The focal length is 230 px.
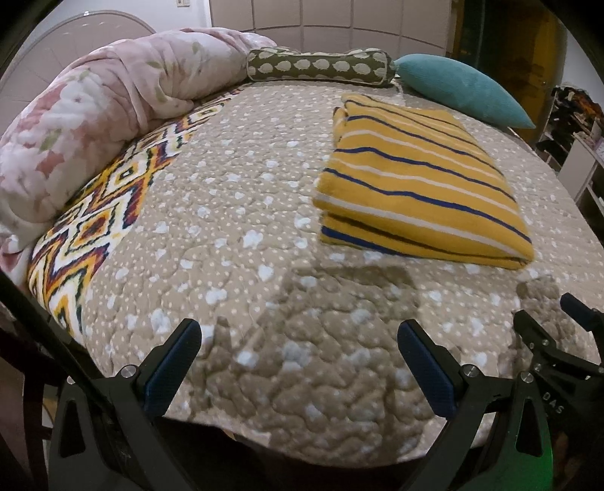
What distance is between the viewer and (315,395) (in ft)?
0.38

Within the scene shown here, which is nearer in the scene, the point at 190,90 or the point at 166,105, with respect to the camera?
the point at 166,105

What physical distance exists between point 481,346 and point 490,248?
0.08 meters

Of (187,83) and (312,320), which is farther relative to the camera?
(187,83)

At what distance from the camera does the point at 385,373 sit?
119mm

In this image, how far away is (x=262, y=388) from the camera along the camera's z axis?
4.66 inches

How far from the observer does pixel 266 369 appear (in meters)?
0.12

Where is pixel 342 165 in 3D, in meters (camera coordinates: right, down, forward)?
(0.031, -0.066, 0.164)

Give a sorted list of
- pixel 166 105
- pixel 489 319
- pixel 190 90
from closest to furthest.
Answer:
pixel 489 319 → pixel 166 105 → pixel 190 90

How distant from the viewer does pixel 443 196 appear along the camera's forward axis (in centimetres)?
15.0

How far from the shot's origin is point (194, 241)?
0.591 ft

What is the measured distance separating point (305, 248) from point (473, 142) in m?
0.25

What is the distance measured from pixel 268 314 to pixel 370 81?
61.5 centimetres

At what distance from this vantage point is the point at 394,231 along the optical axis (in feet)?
0.51

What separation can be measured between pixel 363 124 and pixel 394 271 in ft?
0.43

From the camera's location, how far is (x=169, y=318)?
137 mm

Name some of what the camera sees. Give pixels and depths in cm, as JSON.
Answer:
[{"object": "bed", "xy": [234, 212], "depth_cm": 20.3}, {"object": "striped cloth", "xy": [419, 181], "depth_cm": 15.8}]

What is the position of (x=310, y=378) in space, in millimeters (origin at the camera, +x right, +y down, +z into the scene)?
(6, 72, 119)
